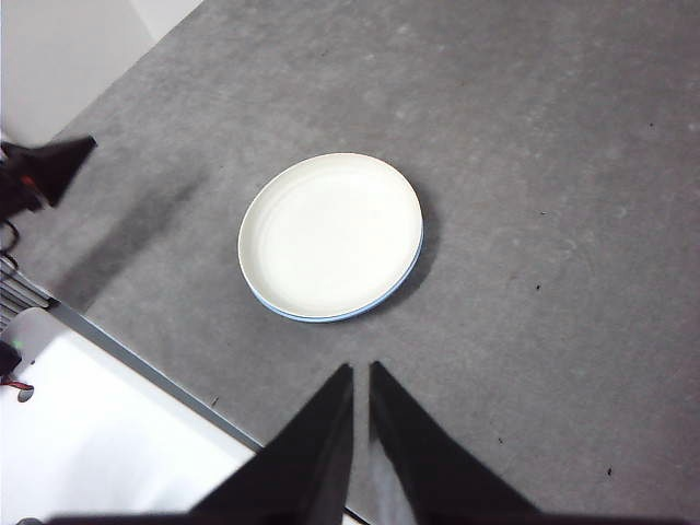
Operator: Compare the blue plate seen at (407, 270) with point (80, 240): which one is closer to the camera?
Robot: the blue plate seen at (407, 270)
